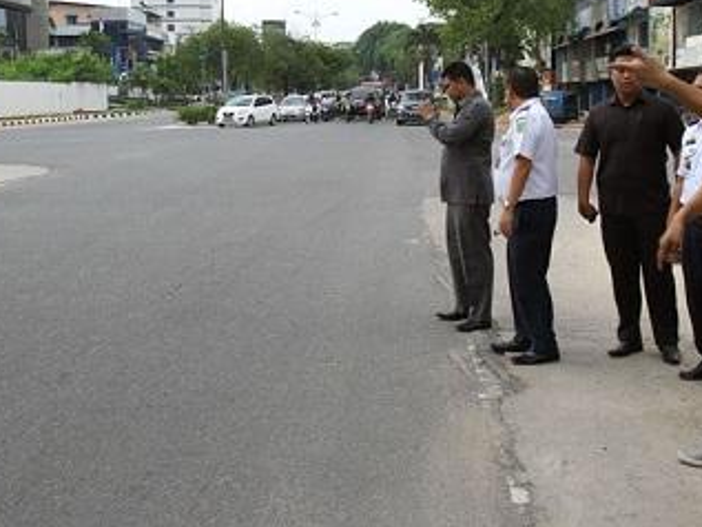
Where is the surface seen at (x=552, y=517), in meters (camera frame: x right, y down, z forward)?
(0.74, 0.93, 4.47)

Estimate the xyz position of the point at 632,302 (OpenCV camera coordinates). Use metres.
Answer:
(1.64, 0.23, 7.06)

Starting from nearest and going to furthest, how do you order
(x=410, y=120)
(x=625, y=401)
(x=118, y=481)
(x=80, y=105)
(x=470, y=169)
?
(x=118, y=481) < (x=625, y=401) < (x=470, y=169) < (x=410, y=120) < (x=80, y=105)

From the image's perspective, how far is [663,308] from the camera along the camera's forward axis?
6.91m

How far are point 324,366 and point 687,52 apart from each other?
40230mm

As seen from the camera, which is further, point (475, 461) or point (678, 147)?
point (678, 147)

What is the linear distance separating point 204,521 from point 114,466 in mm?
758

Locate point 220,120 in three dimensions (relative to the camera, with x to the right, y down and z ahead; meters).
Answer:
(-5.07, -5.55, 46.67)

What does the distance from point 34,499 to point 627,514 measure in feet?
7.26

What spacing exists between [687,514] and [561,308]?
13.3 ft

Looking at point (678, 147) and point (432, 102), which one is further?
point (432, 102)

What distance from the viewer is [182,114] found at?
50892 mm

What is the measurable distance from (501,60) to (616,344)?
162 feet

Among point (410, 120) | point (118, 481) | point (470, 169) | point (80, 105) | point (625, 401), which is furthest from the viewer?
point (80, 105)

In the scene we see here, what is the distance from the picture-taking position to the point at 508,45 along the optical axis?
166 ft

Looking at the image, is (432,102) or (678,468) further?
(432,102)

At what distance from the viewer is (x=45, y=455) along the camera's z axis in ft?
16.7

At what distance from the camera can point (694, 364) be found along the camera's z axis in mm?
6805

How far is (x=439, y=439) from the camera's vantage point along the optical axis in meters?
5.41

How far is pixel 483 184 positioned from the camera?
24.6ft

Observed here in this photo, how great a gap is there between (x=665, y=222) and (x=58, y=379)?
3.46 meters

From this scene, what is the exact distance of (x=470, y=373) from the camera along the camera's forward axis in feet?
21.7

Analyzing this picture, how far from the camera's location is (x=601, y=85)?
59.3 meters
